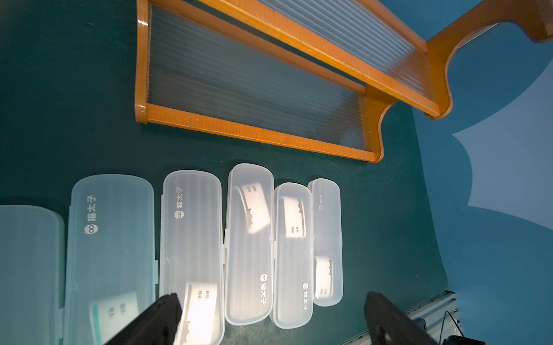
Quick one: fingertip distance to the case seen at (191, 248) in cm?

about 18.2 cm

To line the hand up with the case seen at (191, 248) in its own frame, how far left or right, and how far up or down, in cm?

10.3 cm to the left, 9.1 cm down

